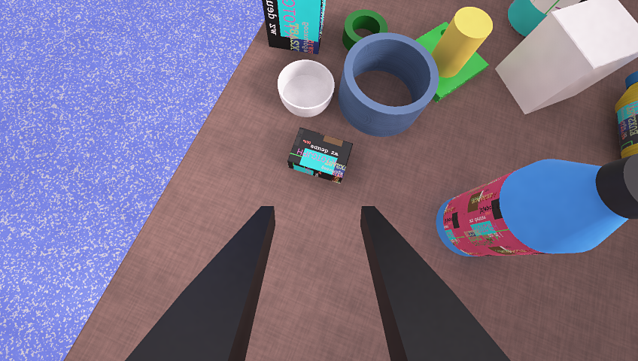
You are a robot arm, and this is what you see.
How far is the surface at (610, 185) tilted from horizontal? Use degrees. 90
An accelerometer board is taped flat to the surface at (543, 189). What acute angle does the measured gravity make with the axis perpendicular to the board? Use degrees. 62
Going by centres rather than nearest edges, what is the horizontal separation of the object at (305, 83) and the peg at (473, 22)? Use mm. 163
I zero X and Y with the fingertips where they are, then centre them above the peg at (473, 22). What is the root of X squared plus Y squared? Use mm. 249
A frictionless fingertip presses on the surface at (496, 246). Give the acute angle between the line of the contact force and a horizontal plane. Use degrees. 0
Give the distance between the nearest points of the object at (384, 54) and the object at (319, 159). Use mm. 27
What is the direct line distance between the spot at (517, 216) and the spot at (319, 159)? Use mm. 161
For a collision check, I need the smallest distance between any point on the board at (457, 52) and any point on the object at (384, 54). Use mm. 6
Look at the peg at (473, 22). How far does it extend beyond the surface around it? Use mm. 59
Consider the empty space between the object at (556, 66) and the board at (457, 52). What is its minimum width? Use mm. 13
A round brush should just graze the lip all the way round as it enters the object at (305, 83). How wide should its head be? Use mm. 55
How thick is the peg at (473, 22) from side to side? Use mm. 37
